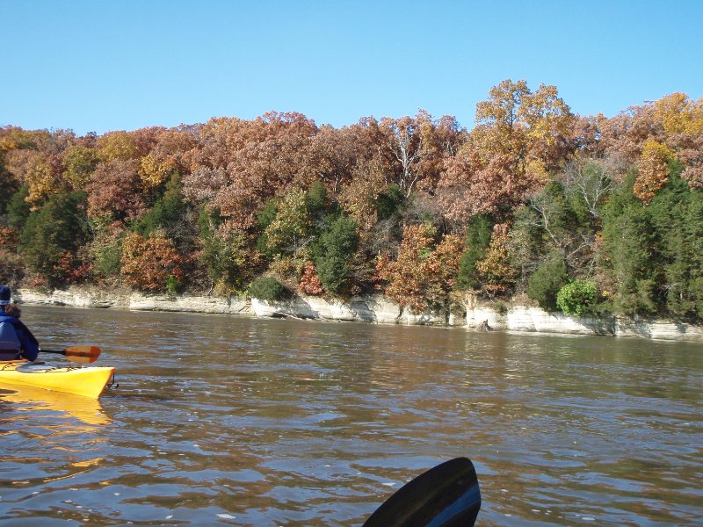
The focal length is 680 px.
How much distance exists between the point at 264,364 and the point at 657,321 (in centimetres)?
2387

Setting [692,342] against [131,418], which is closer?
[131,418]

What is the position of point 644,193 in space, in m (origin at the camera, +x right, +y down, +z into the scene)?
(14.88, -3.55, 34.78)

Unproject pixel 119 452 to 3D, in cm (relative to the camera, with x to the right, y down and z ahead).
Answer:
(-230, 188, 678)

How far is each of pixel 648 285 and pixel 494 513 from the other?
2850cm

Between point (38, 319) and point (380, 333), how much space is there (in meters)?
14.2

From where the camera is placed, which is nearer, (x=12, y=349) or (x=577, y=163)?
(x=12, y=349)

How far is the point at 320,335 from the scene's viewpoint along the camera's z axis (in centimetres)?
2583

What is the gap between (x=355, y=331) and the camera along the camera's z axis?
95.1ft

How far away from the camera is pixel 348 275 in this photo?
131ft

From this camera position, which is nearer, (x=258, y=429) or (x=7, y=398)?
(x=258, y=429)

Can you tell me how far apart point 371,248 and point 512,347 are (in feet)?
65.6

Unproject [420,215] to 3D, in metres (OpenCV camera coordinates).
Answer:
(4.20, -2.91, 41.66)

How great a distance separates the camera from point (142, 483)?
5766 millimetres

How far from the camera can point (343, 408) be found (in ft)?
31.6

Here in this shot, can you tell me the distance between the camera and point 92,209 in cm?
5159

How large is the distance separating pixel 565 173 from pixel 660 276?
8.43 metres

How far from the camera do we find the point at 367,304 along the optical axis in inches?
1571

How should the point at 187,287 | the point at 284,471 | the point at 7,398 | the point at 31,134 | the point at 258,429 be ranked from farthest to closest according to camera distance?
the point at 31,134, the point at 187,287, the point at 7,398, the point at 258,429, the point at 284,471

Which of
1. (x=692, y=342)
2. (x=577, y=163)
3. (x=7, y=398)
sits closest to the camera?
(x=7, y=398)

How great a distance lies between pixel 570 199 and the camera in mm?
37000

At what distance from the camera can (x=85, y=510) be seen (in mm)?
5070

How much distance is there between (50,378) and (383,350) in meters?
11.0
